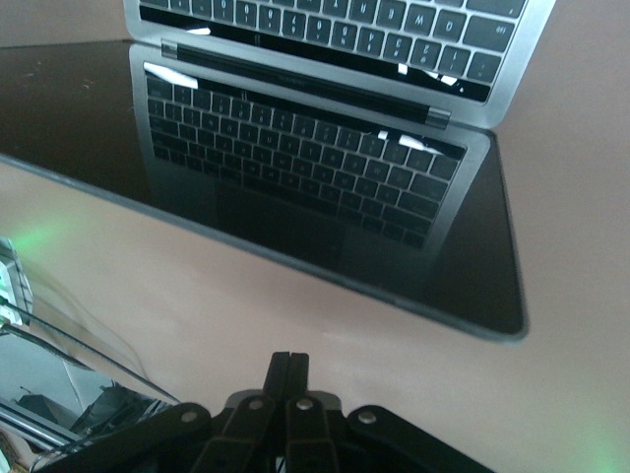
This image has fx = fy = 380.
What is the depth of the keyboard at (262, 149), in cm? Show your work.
Physical size ≈ 15.5 cm
Endpoints: (148, 118), (443, 198)
Size in pixels = √((443 − 148)² + (198 − 118)²) = 306 px
Distance = focal length × physical size / size in pixels = 380 × 15.5 / 306 = 19.2 cm
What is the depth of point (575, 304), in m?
0.312
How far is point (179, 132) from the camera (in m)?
0.192
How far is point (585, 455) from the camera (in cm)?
39.7
